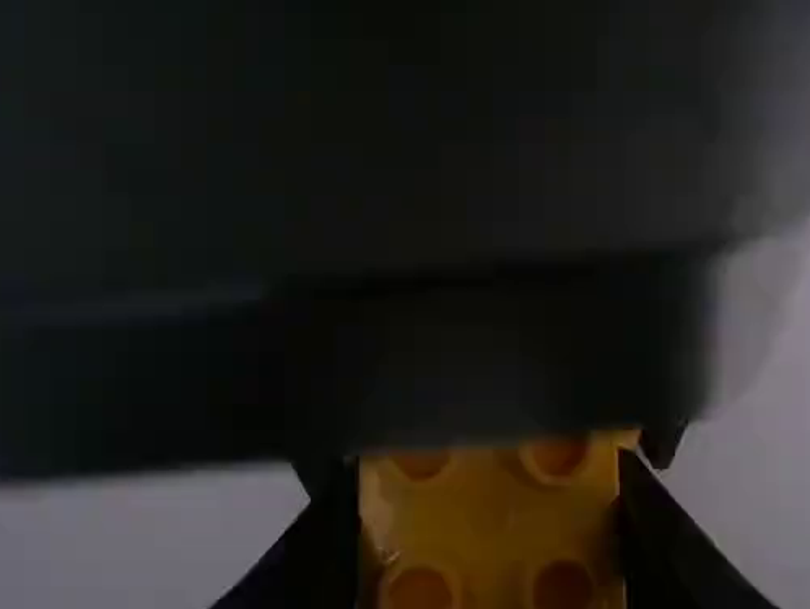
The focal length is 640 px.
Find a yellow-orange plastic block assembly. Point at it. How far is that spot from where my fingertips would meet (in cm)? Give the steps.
Where the fingertips would meet: pixel (499, 489), depth: about 9.5 cm
Yellow-orange plastic block assembly: pixel (487, 541), depth: about 7.6 cm
Ahead = object depth - fingertip depth = 7.6 - 9.5 = -1.9 cm
Right of the fingertips: about -0.2 cm
Down from the fingertips: about -0.1 cm
Total distance = sqrt(ahead^2 + right^2 + down^2) = sqrt((-1.9)^2 + (-0.2)^2 + (-0.1)^2) = 1.9 cm
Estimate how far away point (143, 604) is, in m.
0.122
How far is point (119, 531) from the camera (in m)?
0.126
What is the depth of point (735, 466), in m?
0.132
